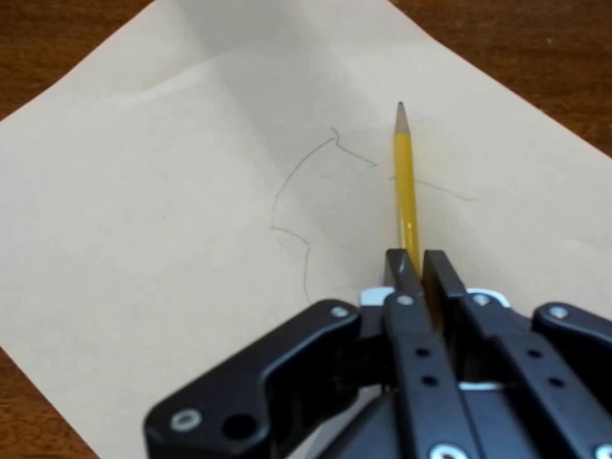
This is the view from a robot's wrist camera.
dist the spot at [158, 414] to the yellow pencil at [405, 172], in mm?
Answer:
Somewhere around 135 millimeters.
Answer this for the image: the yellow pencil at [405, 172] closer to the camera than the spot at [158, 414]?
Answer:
no
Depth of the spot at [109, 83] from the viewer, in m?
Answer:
Roughly 0.214 meters from the viewpoint.
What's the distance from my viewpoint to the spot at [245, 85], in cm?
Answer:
It's 21.5 centimeters away.
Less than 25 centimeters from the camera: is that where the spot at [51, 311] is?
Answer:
yes
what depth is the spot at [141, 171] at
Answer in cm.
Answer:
19.7 centimeters.
